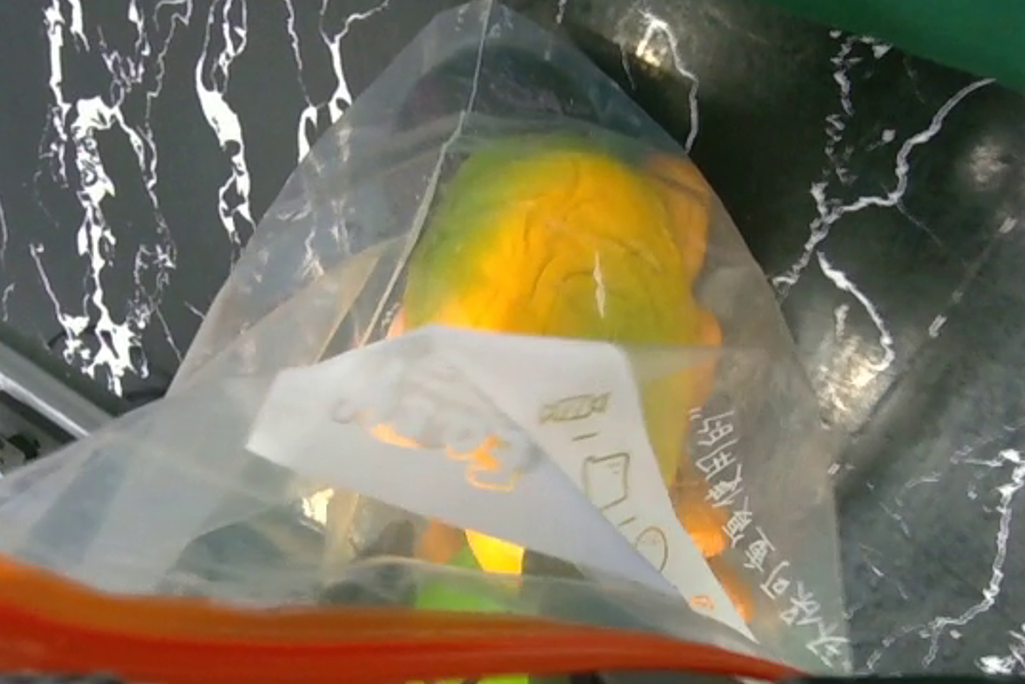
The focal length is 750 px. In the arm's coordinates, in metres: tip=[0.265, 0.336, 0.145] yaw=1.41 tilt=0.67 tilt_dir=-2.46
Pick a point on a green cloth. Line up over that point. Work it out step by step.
Green cloth: at (1006, 33)
Where the gripper would land: (667, 361)
Error right in the image ≈ 0.073 m
Error up in the image ≈ 0.094 m
Image right, in the arm's axes = (cos(yaw), sin(yaw)) = (cos(1.41), sin(1.41)) = (0.160, 0.987)
Image up, in the arm's axes = (-sin(yaw), cos(yaw)) = (-0.987, 0.160)
Move = error right × image right + error up × image up = 0.073 × (0.160, 0.987) + 0.094 × (-0.987, 0.160) = (-0.081, 0.087) m
New position = tip + move = (0.265, 0.336) + (-0.081, 0.087) = (0.184, 0.423) m
Length of the move = √((-0.081)² + 0.087²) = 0.119 m
Lined up before moving (within 0.02 m)? 0.119 ≥ 0.02, so no
